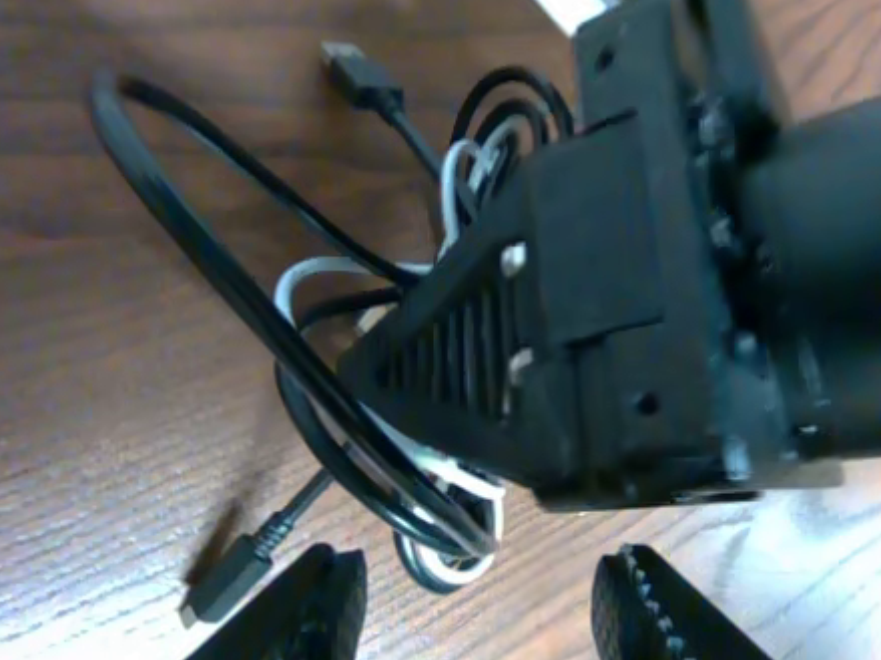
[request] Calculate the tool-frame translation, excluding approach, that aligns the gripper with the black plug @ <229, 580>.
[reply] It's 6.5 cm left and 5.5 cm down in the gripper's frame.
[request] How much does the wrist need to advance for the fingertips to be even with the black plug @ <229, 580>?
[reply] 5.4 cm ahead.
